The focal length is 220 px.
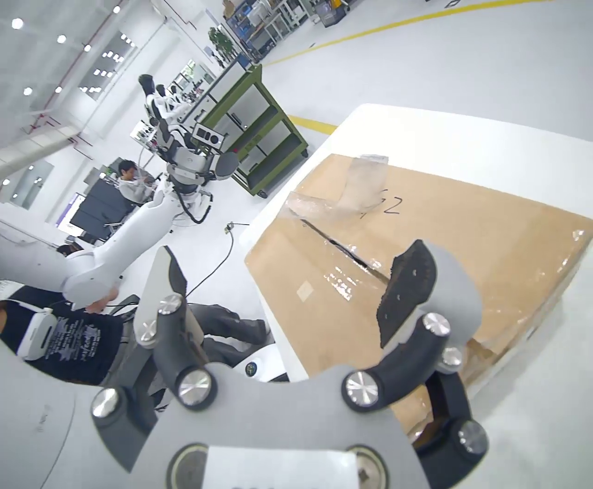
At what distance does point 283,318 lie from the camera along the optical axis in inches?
10.63

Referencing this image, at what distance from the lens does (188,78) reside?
4.974m

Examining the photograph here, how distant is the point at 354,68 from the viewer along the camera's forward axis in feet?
7.647

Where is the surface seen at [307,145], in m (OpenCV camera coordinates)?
(0.143, -0.770, 1.895)

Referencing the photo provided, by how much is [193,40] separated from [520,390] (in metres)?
7.074

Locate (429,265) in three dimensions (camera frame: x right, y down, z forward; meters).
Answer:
(0.050, 0.011, 0.077)

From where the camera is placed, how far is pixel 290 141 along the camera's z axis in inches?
77.32

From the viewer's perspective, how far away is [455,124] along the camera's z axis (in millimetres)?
426

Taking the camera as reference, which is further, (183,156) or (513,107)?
(513,107)

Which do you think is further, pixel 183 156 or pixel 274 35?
pixel 274 35

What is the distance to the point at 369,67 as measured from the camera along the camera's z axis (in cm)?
214.5

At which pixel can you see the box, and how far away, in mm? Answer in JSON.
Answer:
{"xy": [464, 241], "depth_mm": 178}

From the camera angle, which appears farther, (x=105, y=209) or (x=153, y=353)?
(x=105, y=209)

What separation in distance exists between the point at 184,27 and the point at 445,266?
7.098 metres

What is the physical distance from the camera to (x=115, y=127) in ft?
16.816

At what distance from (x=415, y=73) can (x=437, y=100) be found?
1.539 feet

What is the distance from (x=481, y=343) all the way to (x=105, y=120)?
24.013ft

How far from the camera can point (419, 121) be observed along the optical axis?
495mm
